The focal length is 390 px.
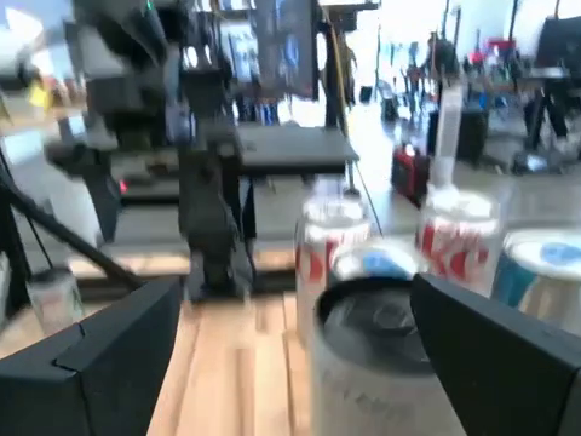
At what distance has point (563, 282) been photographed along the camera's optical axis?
20.6cm

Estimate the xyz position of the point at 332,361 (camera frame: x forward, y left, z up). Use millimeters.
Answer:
(142, -15, -52)

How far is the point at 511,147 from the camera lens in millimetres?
4124

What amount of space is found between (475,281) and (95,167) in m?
0.34

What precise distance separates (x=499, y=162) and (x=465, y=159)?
308 mm

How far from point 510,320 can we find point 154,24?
0.35 metres

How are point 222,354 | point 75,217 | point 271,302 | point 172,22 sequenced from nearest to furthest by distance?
point 172,22
point 222,354
point 271,302
point 75,217

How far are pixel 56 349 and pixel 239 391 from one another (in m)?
0.50

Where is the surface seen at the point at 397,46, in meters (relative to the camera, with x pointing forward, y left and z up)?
(4.626, -1.233, 1.986)

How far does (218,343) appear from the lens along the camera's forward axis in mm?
601

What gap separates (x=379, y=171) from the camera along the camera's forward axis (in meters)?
4.25

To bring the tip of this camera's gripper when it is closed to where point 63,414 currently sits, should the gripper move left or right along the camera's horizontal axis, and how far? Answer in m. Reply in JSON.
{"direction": "left", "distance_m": 0.035}

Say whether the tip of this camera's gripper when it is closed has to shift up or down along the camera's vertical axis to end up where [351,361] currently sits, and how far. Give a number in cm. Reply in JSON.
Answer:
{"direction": "down", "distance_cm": 3.0}

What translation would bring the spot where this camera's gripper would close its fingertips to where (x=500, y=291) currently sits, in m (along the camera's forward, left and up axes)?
(0.127, -0.120, -0.024)

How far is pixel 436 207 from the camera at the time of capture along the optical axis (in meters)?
0.32

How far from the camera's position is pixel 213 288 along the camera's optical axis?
711 mm

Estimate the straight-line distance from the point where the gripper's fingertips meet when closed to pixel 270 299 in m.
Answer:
0.62

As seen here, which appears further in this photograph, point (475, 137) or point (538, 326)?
point (475, 137)

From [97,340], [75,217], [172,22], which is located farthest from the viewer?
[75,217]

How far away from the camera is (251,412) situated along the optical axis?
19.04 inches

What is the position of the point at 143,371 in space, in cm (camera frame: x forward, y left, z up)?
(7.8, 3.0, -3.2)

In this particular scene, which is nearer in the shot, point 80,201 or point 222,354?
point 222,354

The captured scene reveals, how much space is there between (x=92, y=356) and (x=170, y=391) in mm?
515

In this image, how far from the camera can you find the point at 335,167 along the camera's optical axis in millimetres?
1090

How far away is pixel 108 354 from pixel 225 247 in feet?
2.05

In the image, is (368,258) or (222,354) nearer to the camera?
(368,258)

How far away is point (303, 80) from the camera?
1076 millimetres
